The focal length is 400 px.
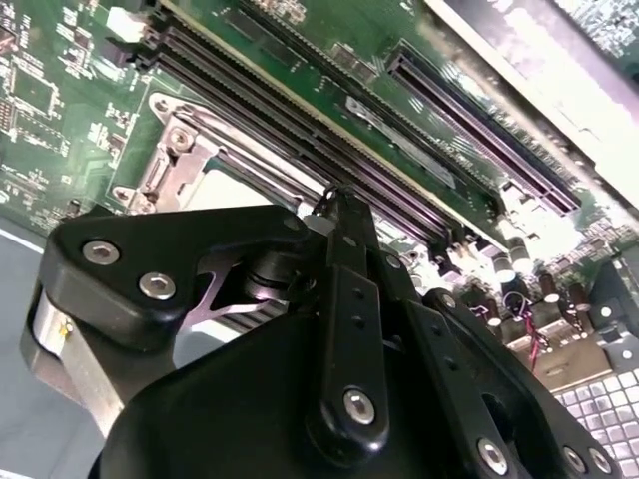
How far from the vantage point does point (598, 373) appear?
172mm

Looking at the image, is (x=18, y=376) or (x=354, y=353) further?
(x=18, y=376)

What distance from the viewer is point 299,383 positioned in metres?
0.07

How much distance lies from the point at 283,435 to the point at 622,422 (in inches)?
6.55

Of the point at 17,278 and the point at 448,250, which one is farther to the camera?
the point at 17,278

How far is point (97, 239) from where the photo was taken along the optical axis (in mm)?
75

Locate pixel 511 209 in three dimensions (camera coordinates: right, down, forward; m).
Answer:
(0.081, -0.011, 0.165)

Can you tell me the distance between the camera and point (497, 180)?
157mm

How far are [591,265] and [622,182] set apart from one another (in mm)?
129

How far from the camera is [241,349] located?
0.07 metres

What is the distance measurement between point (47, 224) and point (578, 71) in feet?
0.79

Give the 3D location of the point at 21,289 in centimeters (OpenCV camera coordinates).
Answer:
(-15.2, 2.8, 20.1)

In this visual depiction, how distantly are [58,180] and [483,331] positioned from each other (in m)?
0.20

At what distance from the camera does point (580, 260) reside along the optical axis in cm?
17.8

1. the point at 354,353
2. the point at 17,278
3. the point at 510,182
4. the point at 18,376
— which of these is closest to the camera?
the point at 354,353

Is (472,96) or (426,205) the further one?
(426,205)

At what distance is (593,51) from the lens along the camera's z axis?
0.199 feet

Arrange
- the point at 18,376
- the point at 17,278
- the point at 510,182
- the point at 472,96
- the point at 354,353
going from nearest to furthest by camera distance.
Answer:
1. the point at 354,353
2. the point at 472,96
3. the point at 510,182
4. the point at 18,376
5. the point at 17,278

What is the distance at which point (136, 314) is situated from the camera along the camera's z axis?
2.63 inches

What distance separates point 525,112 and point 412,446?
6.1cm

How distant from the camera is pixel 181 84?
0.15m

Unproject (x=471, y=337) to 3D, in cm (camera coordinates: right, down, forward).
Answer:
(4.1, 2.7, 10.5)

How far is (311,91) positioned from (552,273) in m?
0.14
